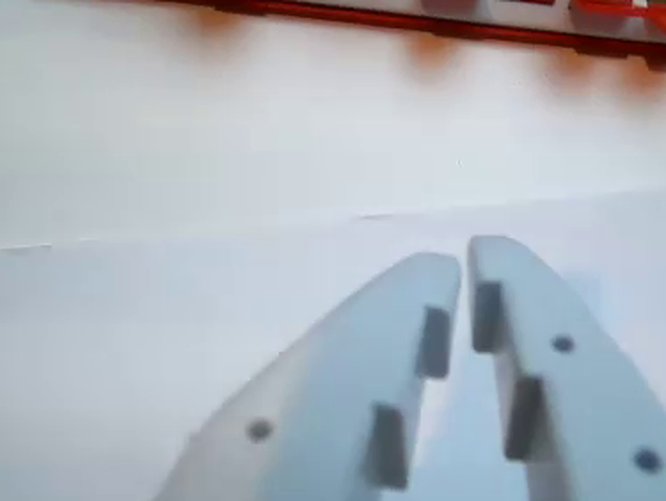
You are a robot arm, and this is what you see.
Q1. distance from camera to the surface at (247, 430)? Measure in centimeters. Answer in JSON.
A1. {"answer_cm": 7.0}

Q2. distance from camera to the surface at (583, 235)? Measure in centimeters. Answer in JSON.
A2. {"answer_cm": 23.1}

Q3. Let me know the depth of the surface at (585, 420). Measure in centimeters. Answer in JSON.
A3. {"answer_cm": 6.6}

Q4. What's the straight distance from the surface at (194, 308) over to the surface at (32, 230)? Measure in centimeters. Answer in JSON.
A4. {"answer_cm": 7.0}

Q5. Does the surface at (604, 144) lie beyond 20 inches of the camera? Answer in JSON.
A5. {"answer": false}

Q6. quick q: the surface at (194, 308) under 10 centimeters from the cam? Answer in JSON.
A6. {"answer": false}

